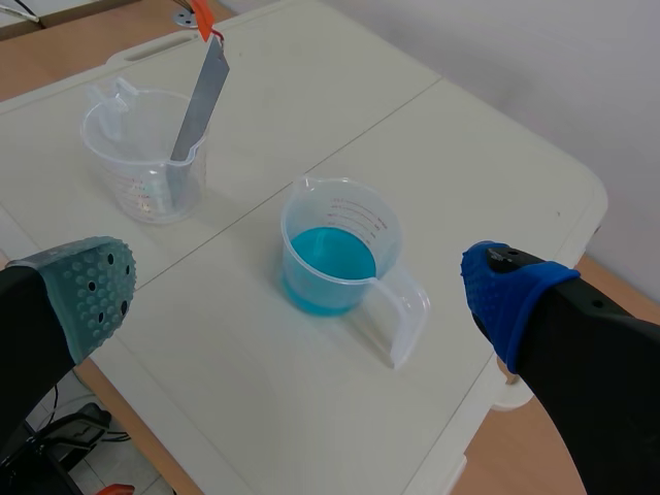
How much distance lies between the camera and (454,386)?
32.7 centimetres

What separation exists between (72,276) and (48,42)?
3.135ft

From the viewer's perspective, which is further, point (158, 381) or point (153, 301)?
point (153, 301)

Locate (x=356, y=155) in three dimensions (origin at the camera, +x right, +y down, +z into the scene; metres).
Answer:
(0.022, -0.101, 0.453)

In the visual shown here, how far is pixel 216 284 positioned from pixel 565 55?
1.918ft

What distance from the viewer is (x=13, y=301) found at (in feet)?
0.25

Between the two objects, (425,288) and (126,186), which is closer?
(126,186)

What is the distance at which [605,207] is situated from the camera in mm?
473

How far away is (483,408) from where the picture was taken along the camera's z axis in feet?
1.05

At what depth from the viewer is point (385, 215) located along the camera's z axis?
1.040ft

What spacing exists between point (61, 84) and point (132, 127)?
0.17 m

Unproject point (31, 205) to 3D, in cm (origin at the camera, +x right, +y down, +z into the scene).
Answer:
(-27.0, -3.5, 35.2)

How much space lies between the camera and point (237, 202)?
1.282 feet

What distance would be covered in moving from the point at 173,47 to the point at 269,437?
1.524ft

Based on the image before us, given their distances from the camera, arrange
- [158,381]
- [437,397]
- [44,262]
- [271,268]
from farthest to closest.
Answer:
[271,268]
[437,397]
[158,381]
[44,262]

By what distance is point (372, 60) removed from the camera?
1.834ft

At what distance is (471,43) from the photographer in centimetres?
65.6

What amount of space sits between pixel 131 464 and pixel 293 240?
0.84 metres

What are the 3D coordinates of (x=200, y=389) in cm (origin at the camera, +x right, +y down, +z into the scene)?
(-10.0, 10.6, 29.5)

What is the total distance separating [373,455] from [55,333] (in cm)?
25.8

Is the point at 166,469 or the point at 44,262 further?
the point at 166,469

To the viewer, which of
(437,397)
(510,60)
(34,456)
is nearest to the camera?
(437,397)

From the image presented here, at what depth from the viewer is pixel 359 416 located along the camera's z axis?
0.30 metres
